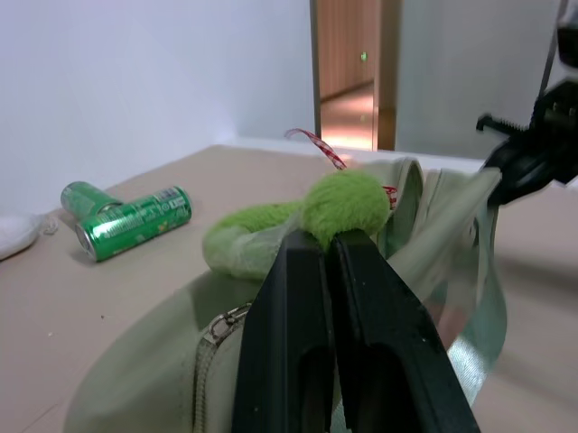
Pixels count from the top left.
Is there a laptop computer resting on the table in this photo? No, there is no laptop.
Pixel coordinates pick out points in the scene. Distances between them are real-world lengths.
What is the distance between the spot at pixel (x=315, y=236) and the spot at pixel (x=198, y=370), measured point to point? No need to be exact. 0.04 m.
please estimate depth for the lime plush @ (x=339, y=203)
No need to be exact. 0.09 m.
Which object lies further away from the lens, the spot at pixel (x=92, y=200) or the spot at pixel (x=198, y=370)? The spot at pixel (x=92, y=200).
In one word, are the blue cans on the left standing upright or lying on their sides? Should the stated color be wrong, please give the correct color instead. Green
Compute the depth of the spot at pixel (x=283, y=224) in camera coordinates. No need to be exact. 0.12 m.
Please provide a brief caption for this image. Robotic gripper holding a fuzzy item over a bag
